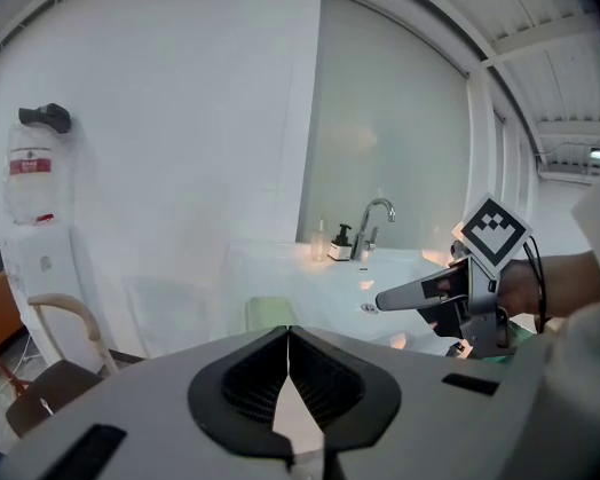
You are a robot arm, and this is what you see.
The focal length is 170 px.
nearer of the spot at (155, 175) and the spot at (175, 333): the spot at (155, 175)
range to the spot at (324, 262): 63.4 cm
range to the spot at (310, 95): 55.7 cm
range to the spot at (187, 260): 58.8 cm
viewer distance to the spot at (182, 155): 49.9 cm
